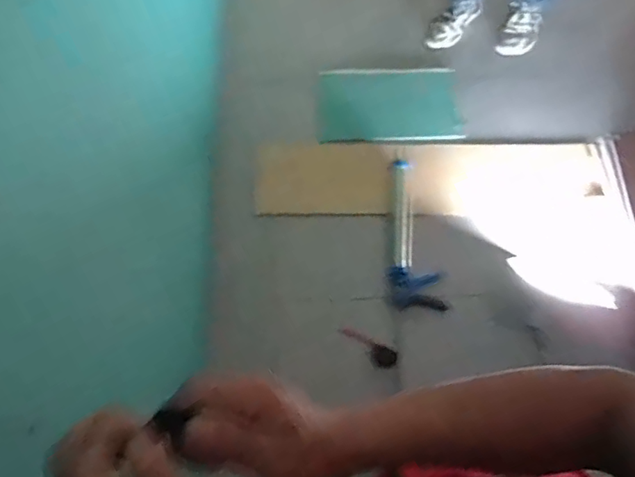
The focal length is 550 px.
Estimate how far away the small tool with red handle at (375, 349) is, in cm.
161.4
